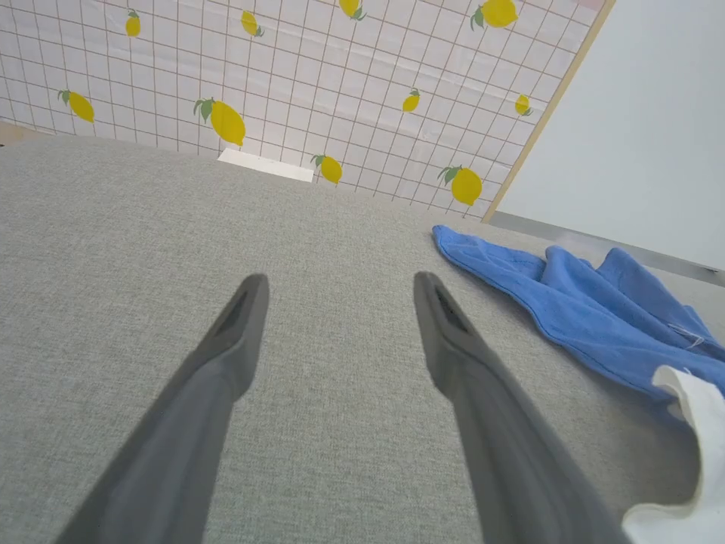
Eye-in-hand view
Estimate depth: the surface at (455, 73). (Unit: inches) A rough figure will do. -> 30
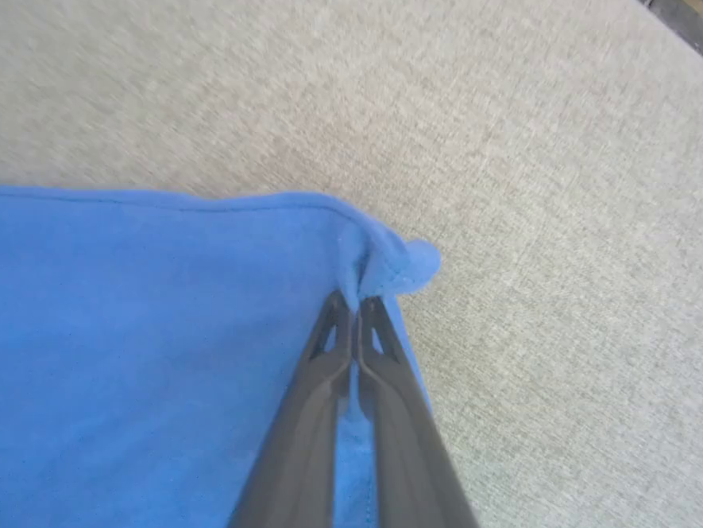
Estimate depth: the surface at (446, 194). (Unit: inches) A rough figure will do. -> 6
